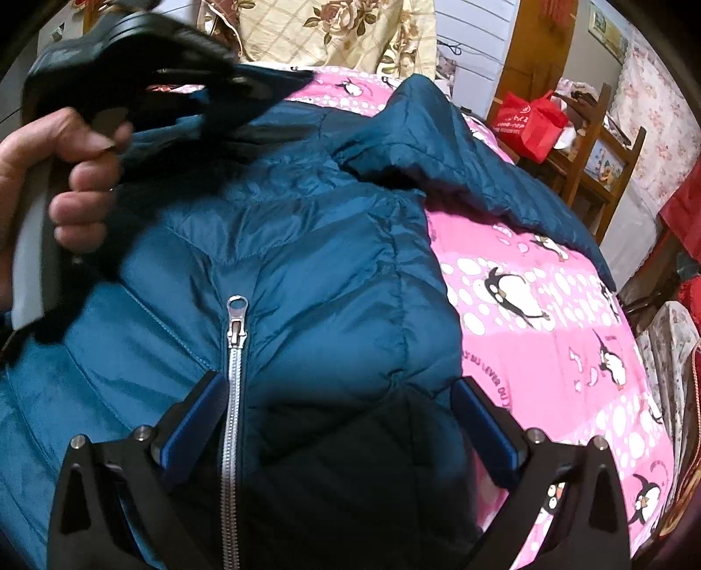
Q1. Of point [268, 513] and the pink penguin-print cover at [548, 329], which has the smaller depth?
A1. Of point [268, 513] and the pink penguin-print cover at [548, 329], the shallower in depth is point [268, 513].

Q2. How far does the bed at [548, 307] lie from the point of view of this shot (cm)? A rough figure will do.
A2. The camera is separated from the bed at [548, 307] by 16 cm.

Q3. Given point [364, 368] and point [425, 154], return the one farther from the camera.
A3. Out of point [364, 368] and point [425, 154], the one further from the camera is point [425, 154].

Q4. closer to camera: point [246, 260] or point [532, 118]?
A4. Of the two, point [246, 260] and point [532, 118], the one nearest the camera is point [246, 260].

